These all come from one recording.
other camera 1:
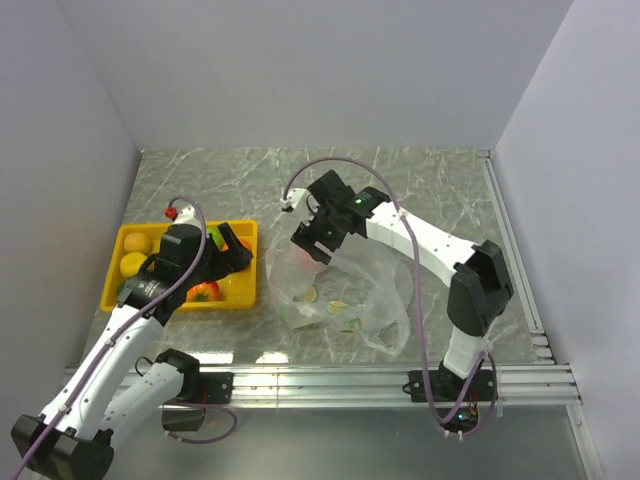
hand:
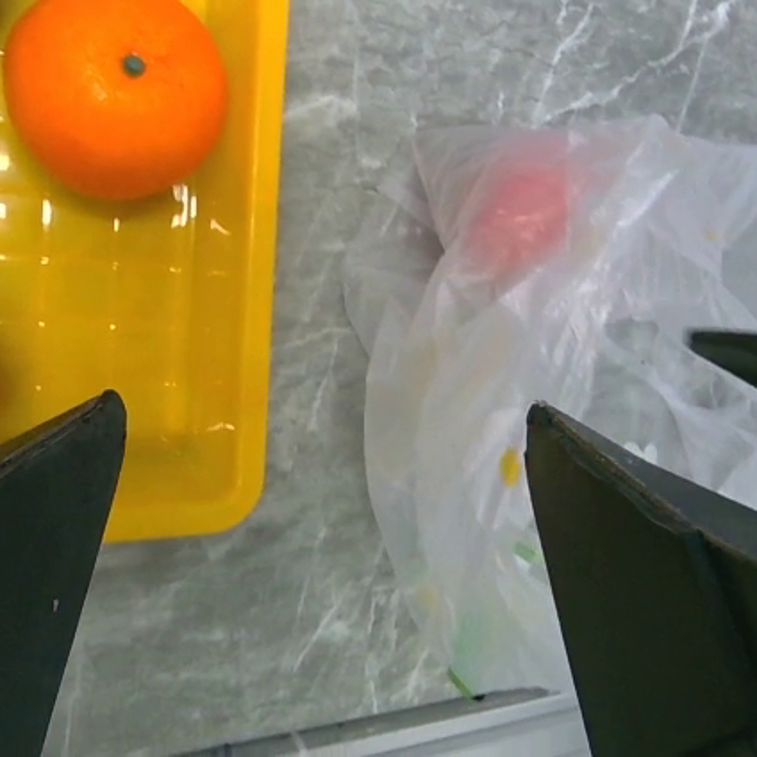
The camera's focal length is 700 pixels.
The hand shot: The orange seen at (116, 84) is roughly 7.3 centimeters across.
